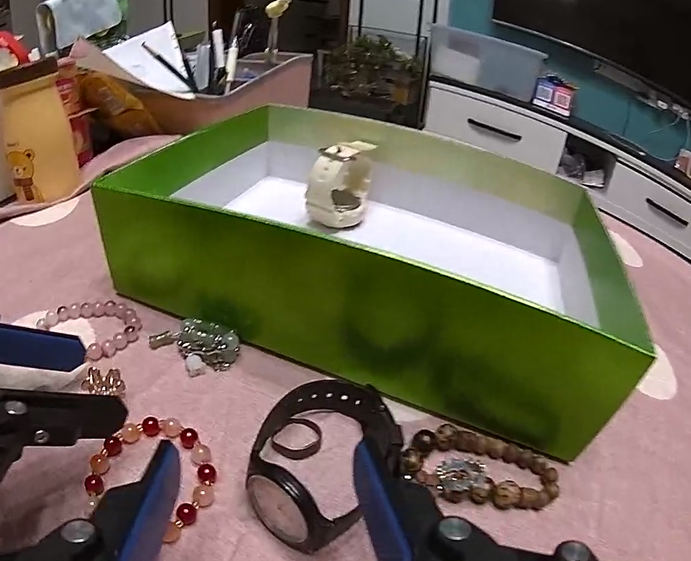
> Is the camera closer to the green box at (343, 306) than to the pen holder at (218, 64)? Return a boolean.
true
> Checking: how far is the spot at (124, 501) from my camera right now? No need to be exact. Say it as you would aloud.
seventy-five millimetres
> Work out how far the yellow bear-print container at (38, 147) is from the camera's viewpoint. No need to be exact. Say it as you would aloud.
two hundred ninety-four millimetres
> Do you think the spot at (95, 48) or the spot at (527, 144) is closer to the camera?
the spot at (95, 48)
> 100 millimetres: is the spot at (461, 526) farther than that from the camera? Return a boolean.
false
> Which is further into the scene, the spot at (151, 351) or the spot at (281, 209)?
the spot at (281, 209)
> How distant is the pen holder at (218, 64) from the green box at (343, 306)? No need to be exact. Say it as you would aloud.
three hundred ninety-seven millimetres
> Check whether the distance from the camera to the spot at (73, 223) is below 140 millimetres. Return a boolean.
false
